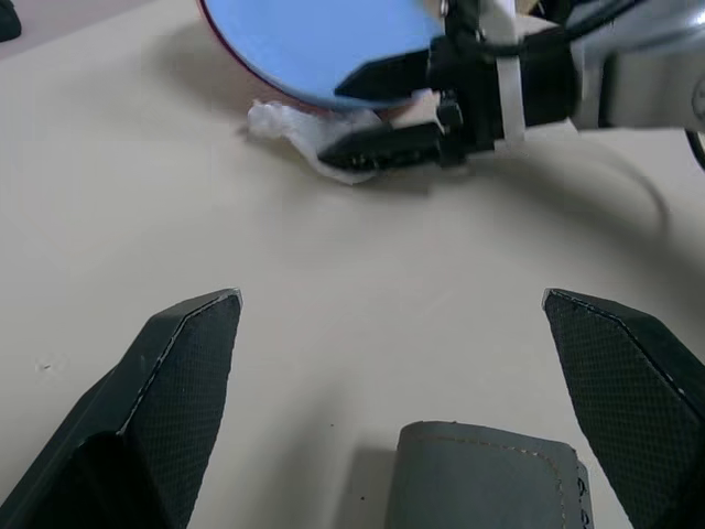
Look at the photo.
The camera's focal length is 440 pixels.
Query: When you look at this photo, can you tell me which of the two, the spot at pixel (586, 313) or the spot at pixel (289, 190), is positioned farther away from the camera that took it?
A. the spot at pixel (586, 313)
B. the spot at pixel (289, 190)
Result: B. the spot at pixel (289, 190)
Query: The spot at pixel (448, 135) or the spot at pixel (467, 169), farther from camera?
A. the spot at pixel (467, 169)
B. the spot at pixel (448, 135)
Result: A. the spot at pixel (467, 169)
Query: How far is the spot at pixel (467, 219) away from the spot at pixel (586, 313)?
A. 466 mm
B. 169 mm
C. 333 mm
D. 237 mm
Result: B. 169 mm
